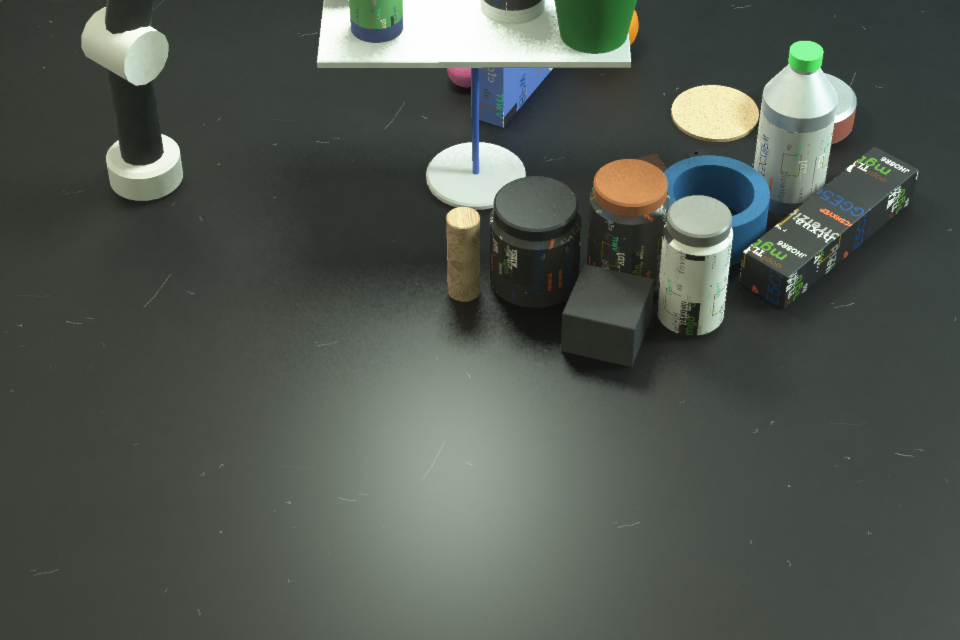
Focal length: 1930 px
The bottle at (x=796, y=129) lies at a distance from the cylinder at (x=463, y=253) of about 33cm.
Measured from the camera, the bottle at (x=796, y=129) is 177cm away.
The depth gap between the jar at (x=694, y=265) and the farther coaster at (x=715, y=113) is 29cm.
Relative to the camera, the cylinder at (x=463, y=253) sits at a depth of 171cm.
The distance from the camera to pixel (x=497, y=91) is 191cm.
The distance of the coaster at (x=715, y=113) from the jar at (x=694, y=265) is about 33cm.
